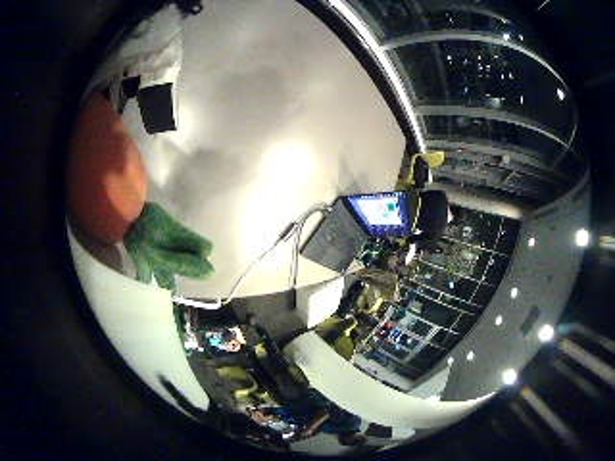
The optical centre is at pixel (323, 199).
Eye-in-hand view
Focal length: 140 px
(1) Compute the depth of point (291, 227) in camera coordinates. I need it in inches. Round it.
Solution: About 16 in.
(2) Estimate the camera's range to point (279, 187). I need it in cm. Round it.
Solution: That's 37 cm.
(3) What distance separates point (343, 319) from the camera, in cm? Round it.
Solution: About 192 cm from the camera.
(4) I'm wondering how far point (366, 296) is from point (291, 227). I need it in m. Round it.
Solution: The distance is about 3.15 m.
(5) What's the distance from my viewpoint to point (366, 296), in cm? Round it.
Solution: Looks like 256 cm.
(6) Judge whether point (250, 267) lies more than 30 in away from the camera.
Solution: no
